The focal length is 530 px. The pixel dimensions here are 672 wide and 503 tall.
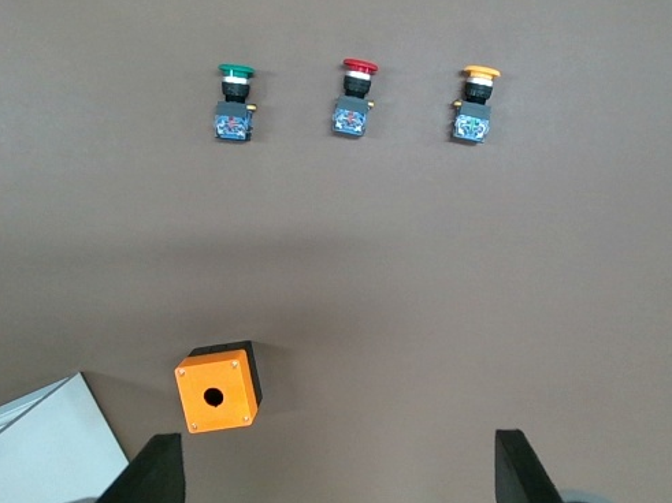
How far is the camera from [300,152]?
1.954ft

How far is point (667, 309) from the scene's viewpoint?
23.50 inches

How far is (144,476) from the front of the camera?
0.129 metres

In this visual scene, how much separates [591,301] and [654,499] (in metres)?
0.279

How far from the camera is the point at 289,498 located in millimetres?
670

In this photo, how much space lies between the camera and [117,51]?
1.937 feet

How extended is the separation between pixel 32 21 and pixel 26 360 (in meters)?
0.389

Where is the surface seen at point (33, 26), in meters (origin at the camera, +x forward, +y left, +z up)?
(0.592, 0.326, 0.244)

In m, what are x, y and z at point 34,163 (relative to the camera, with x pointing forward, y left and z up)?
(0.618, 0.338, 0.100)

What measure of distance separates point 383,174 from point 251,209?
6.14 inches

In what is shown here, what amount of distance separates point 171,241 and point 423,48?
1.168ft

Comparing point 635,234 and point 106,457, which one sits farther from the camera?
point 106,457

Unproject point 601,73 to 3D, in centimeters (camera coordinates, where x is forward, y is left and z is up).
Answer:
(55.7, -29.1, 19.6)

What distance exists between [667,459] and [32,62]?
2.889 ft

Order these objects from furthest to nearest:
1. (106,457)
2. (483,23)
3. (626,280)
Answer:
(106,457) > (626,280) > (483,23)

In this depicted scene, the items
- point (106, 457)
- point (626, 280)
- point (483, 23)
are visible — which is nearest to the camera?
point (483, 23)

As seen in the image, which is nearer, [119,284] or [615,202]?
[615,202]

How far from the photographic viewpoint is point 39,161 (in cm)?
61.8

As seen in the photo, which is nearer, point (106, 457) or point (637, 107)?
point (637, 107)

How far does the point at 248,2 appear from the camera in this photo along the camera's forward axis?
571 mm

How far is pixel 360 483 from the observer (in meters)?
0.660

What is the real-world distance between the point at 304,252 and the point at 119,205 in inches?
8.53

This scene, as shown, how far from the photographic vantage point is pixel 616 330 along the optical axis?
0.605m
